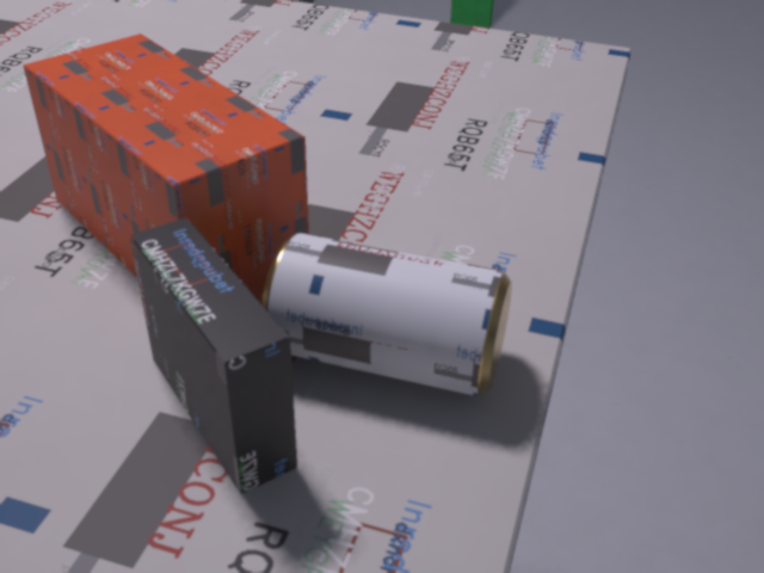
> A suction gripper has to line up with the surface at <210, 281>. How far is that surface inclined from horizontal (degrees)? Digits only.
0
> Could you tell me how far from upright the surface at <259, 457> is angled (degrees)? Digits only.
0
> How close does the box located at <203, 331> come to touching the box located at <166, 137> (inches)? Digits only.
0.3
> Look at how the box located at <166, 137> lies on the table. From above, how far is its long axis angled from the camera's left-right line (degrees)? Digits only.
49
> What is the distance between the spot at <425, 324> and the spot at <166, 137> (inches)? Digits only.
7.0
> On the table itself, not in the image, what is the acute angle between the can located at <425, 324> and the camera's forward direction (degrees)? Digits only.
74
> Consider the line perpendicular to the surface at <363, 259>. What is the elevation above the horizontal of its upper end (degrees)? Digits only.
89
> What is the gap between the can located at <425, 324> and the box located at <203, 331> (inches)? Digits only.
0.7
